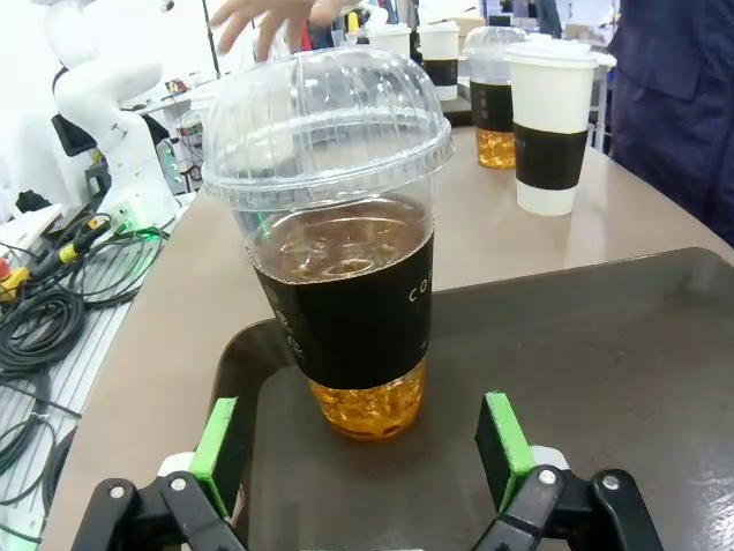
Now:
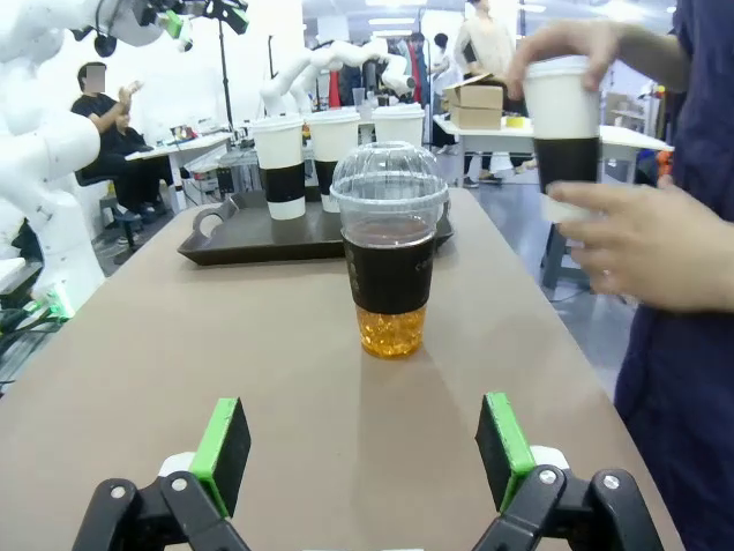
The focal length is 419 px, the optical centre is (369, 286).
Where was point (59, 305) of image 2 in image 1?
[133, 220]
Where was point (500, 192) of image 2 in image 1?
hidden
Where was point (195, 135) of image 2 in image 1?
[187, 88]
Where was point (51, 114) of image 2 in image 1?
[115, 44]
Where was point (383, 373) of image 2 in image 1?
[505, 175]
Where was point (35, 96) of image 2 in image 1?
[93, 30]
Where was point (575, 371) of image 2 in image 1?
[619, 172]
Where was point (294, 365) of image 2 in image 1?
[441, 177]
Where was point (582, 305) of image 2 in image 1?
hidden
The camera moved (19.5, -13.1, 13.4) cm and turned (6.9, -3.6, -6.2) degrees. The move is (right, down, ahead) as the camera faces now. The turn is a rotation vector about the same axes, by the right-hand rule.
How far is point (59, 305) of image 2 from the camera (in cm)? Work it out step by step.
Match in image 1: (133, 220)
Lens distortion: too large to triangulate
Depth by eye ≈ 67.8 cm
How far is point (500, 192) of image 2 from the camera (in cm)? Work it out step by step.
Match in image 1: hidden, so can't triangulate
Depth by eye ≈ 373.8 cm
